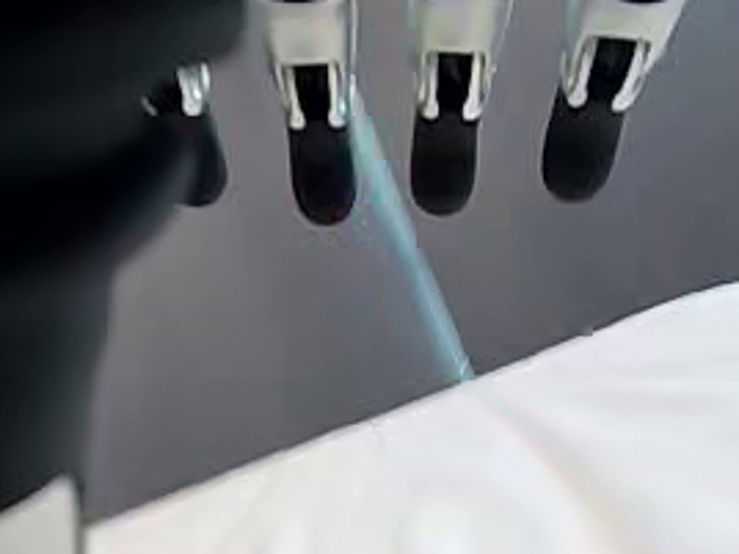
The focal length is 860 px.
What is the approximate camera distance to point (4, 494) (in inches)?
2.68

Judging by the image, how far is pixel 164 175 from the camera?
0.066 metres

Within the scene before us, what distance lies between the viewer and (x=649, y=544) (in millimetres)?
313

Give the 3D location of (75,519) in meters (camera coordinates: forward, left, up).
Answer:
(0.077, 0.026, -0.022)

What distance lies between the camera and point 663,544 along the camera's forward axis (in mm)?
310

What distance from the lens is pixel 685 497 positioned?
1.125 feet

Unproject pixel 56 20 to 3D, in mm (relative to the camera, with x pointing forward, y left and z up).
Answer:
(55, 18, 15)

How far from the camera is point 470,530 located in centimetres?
39.3

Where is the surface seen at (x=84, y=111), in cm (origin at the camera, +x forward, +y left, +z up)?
(5.8, 1.8, 1.0)

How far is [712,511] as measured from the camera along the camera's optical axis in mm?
323

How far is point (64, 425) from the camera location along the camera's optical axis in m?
0.070

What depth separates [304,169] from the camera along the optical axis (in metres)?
0.202
